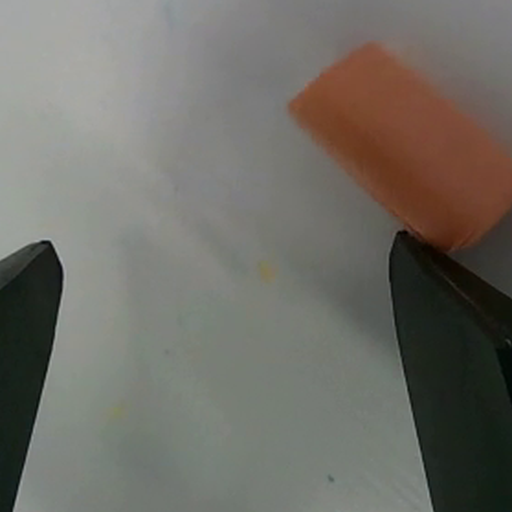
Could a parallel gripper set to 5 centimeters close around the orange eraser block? Yes
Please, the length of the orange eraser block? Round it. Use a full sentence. At its longest, the orange eraser block measures roughly 4 centimeters.
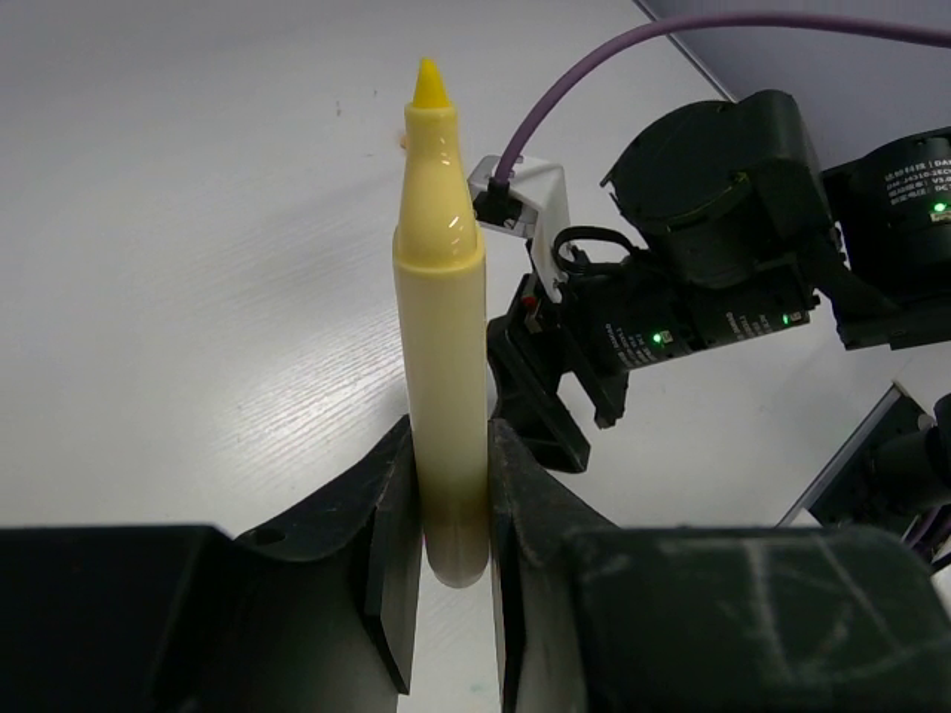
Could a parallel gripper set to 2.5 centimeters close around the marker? Yes
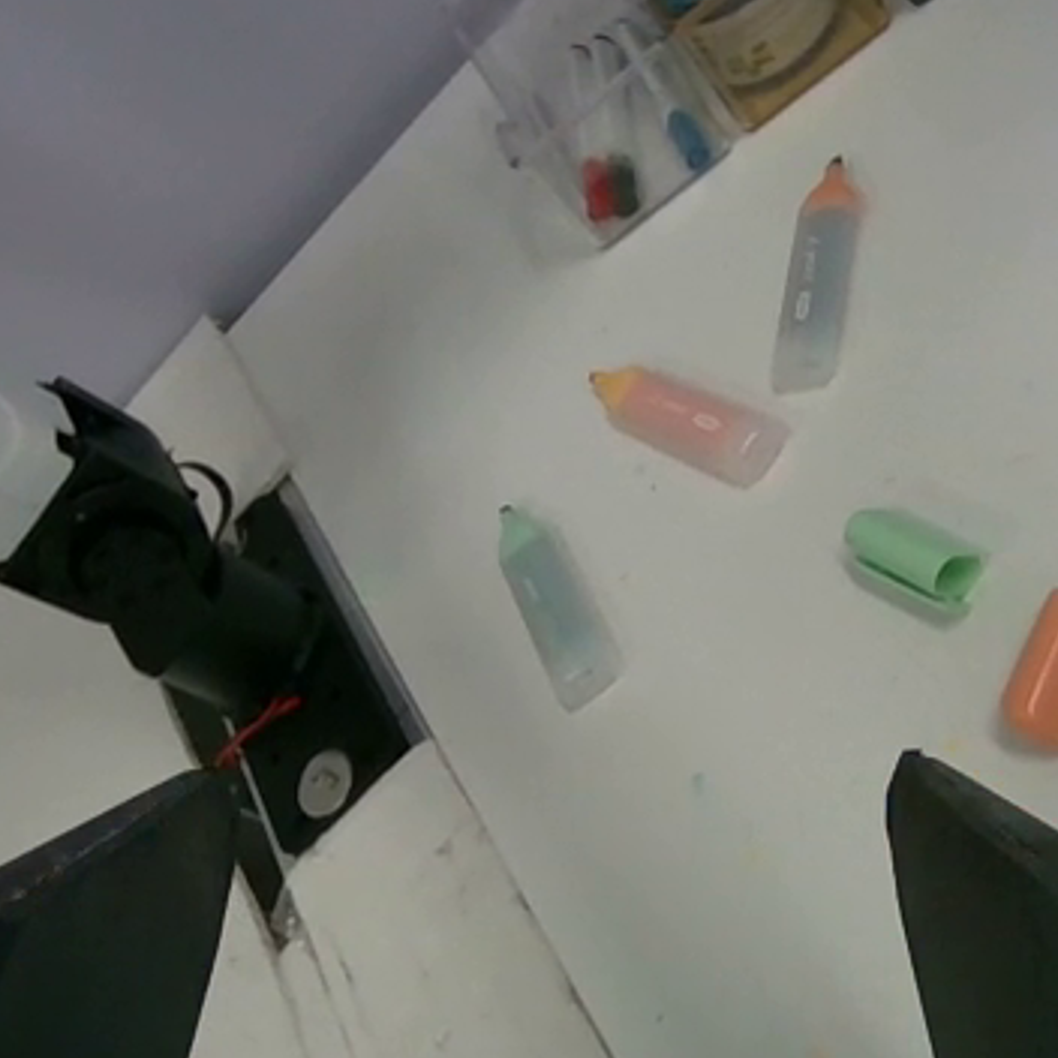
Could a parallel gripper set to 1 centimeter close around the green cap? No
